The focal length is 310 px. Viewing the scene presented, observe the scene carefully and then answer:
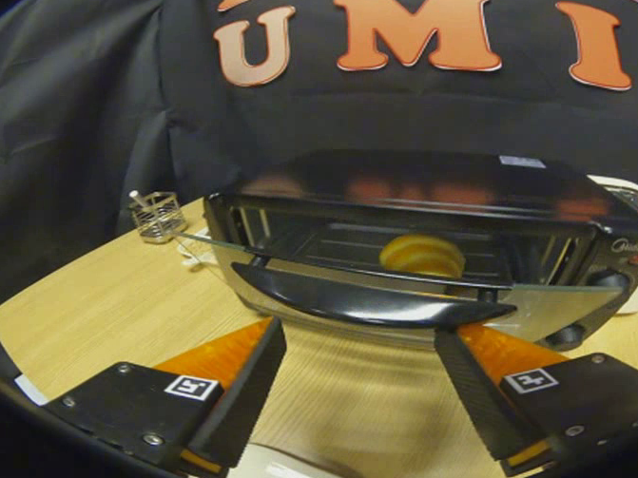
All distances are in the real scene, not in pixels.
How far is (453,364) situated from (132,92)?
1.207m

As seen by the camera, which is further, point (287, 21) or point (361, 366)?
point (287, 21)

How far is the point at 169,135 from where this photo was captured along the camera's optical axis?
39.91 inches

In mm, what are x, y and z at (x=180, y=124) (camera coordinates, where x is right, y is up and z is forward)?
(-519, 456, 954)

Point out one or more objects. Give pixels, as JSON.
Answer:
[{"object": "white dish", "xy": [291, 474]}, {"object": "toaster oven", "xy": [425, 249]}, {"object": "wire holder", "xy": [159, 216]}]

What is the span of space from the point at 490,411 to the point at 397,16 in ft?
2.392

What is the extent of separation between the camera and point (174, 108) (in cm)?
92.6

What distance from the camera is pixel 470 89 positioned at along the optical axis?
1.644 ft

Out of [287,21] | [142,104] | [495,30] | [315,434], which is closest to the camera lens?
[315,434]

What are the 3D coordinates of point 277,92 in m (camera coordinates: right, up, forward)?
(-0.123, 0.439, 0.721)

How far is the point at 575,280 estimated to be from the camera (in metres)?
0.152

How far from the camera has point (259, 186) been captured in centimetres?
27.4

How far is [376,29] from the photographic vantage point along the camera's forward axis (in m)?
0.510

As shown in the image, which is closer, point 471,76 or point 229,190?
point 229,190

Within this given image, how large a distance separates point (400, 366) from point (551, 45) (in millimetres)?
697

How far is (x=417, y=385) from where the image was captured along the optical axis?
9.70 inches

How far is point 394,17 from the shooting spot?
471 millimetres

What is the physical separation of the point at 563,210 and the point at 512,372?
151mm
